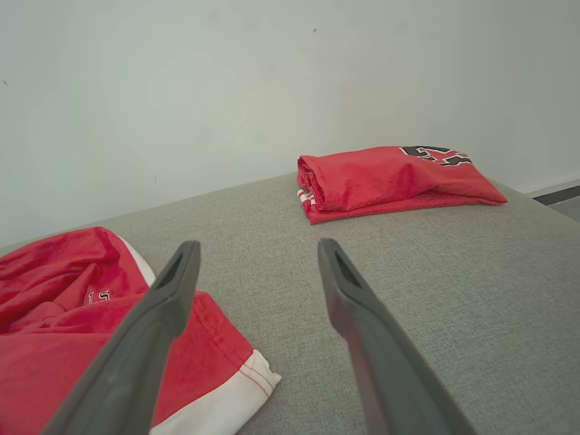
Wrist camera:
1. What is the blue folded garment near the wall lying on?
The folded garment near the wall is red rather than blue, and it is lying on a grey surface.
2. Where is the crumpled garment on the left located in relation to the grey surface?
The crumpled garment is on top of the grey surface.
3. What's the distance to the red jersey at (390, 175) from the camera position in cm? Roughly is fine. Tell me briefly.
It's roughly 35cm from the lens.
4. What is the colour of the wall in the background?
White or pale grey
